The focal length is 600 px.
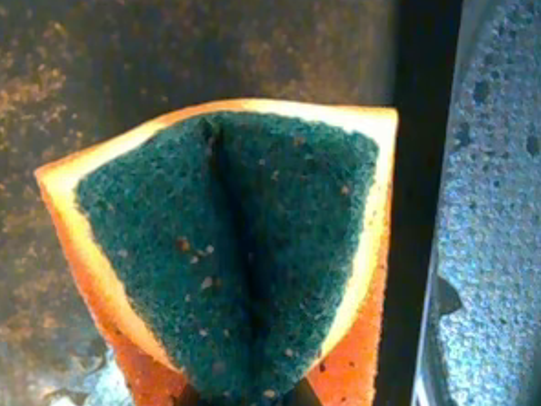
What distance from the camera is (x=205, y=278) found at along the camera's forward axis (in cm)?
8.0

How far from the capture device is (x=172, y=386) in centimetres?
8.1

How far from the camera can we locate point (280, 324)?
0.078 meters

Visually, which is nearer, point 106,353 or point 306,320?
point 306,320

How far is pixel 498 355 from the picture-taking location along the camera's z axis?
0.215 metres

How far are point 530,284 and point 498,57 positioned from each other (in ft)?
0.265

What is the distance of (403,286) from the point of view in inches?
7.12

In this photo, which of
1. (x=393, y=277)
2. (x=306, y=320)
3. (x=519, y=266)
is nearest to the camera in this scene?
(x=306, y=320)

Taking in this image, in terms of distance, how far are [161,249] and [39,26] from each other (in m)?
0.137

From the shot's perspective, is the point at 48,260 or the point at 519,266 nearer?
the point at 48,260

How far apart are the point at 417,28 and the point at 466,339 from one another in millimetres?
109

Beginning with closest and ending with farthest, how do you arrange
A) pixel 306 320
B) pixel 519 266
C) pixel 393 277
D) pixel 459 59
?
1. pixel 306 320
2. pixel 459 59
3. pixel 393 277
4. pixel 519 266

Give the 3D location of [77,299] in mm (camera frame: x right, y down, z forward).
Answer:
(-64, 32, 194)

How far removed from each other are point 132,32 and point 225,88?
0.116 feet

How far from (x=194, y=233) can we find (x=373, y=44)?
0.138 m

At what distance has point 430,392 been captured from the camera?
202mm

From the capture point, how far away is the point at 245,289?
8.2 cm

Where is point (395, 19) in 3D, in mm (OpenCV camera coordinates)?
(42, -61, 198)

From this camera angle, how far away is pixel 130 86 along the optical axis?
0.626 ft

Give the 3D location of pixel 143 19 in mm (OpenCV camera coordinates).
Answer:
(-41, -60, 190)

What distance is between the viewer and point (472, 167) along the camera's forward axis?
0.684 feet

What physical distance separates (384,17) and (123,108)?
0.301 feet

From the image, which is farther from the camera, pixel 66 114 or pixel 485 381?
pixel 485 381
